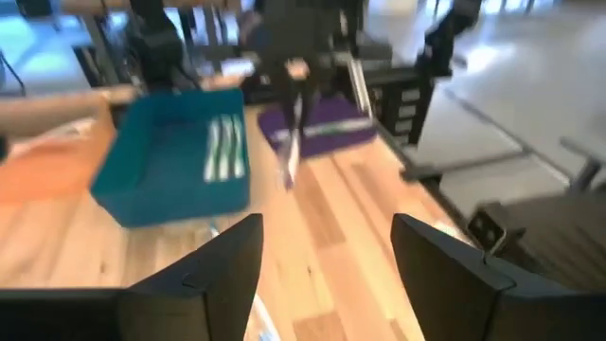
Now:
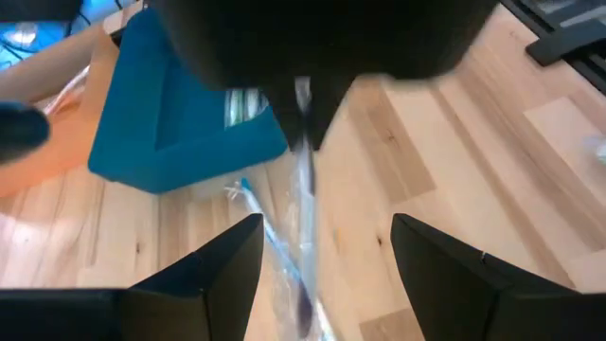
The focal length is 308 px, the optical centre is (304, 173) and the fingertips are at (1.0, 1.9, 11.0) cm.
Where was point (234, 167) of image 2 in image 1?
[204, 213]
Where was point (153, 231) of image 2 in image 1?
[120, 257]
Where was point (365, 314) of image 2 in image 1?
[297, 316]
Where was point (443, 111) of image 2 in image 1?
[353, 197]
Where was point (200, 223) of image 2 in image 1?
[168, 252]
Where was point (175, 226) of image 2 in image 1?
[143, 254]
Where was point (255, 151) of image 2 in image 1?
[224, 202]
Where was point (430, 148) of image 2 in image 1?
[344, 217]
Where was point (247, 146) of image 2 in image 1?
[222, 197]
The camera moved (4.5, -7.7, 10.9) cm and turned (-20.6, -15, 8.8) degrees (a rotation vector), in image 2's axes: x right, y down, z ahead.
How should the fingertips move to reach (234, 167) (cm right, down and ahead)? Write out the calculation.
Same point in image 1: (204, 213)
Lens distortion: small
Corrected for the turn = (204, 213) rotated by (20.6, 15, -8.8) degrees = (286, 110)
Shift in y = 110 − 167 = -57 px
Pixels from centre = 110 − 173 = -63 px
Depth = (focal length × move down − pixels from centre × move ahead) / shift = (308 × (-7.7) − (-63) × 10.9) / (-57) = (-2371.6 − (-686.7)) / (-57) = -1684.9 / (-57) = 29.6 cm
Right of the camera = (x − centre x) × depth / focal length = (234 − 304) × 29.6 / 308 = -6.7 cm
Down from the camera = (y − centre y) × depth / focal length = (167 − 173) × 29.6 / 308 = -0.6 cm
Offset = (right, down, depth) − fingertips = (-6.7, -0.6, 29.6) − (1.0, 1.9, 11.0) = (-7.7, -2.5, 18.6) cm
Would closing now pinch that exact spot? no
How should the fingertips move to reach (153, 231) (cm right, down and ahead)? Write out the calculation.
Same point in image 1: (120, 257)
Lens distortion: small
Corrected for the turn = (120, 257) rotated by (20.6, 15, -8.8) degrees = (226, 159)
Shift in x = 226 − 153 = 73 px
Pixels from centre = 226 − 304 = -78 px
Depth = (focal length × move right − pixels from centre × move ahead) / shift = (308 × 4.5 − (-78) × 10.9) / 73 = (1386 − (-850.2)) / 73 = 2236.2 / 73 = 30.6 cm
Right of the camera = (x − centre x) × depth / focal length = (153 − 304) × 30.6 / 308 = -15.0 cm
Down from the camera = (y − centre y) × depth / focal length = (231 − 173) × 30.6 / 308 = 5.8 cm
Offset = (right, down, depth) − fingertips = (-15.0, 5.8, 30.6) − (1.0, 1.9, 11.0) = (-16.0, 3.9, 19.6) cm
Would closing now pinch that exact spot? no
